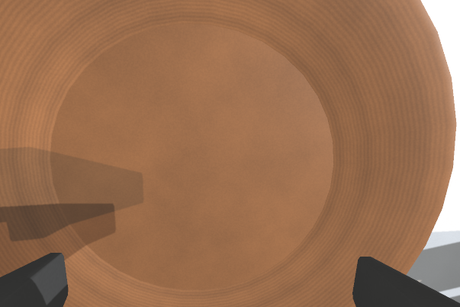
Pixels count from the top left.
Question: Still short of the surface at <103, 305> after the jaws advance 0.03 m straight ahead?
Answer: Yes

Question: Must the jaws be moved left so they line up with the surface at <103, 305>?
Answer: Yes

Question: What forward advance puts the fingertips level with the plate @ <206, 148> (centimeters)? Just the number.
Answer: 7.3

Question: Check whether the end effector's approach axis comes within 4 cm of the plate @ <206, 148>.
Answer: Yes

